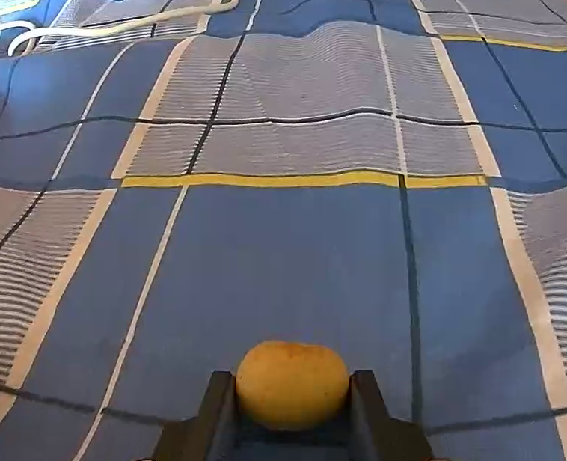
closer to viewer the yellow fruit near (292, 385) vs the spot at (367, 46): the yellow fruit near (292, 385)
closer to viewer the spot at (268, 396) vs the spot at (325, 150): the spot at (268, 396)
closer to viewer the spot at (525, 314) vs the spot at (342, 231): the spot at (525, 314)
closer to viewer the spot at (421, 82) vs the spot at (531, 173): the spot at (531, 173)
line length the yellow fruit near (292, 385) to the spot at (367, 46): 22 centimeters
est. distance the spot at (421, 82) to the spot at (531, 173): 8 centimeters
